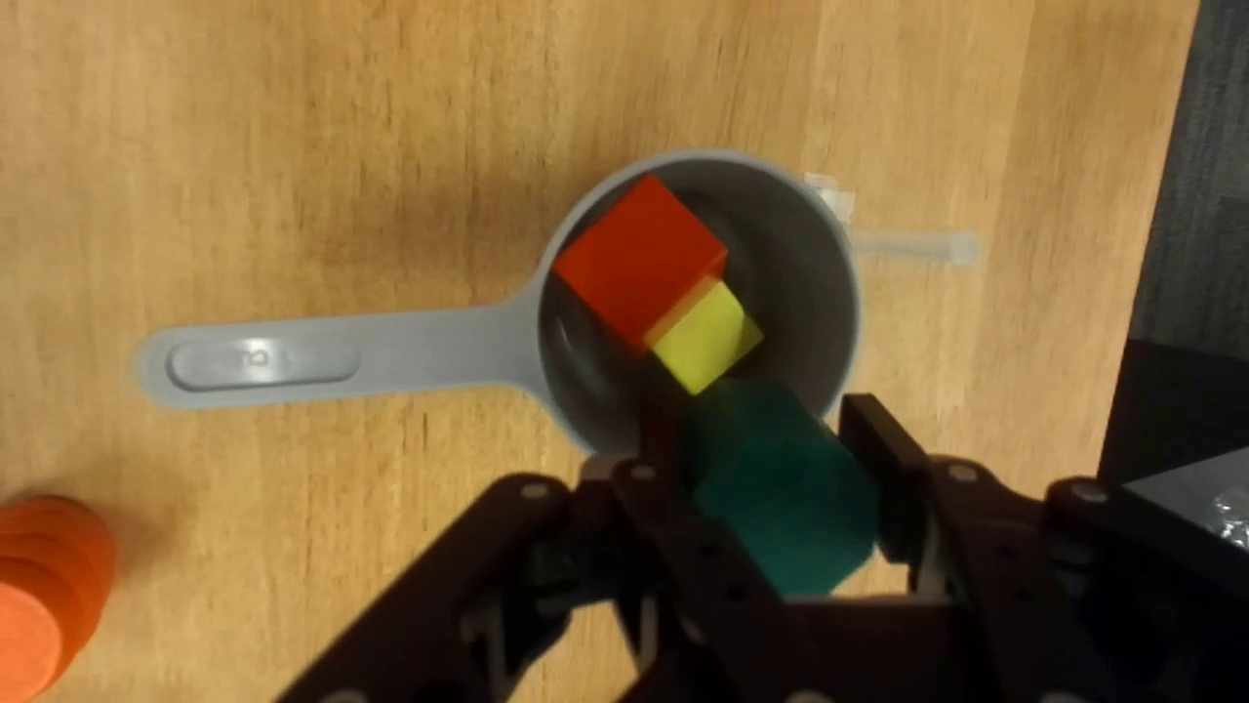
measured depth of the yellow block near [713, 335]:
20 centimetres.
width of the handle near [396, 352]:
2 centimetres.
the orange block near [648, 252]_width:
3 centimetres.
direct distance the orange block near [648, 252]–the handle near [396, 352]:
6 centimetres.
the handle near [396, 352] measured length:
9 centimetres.
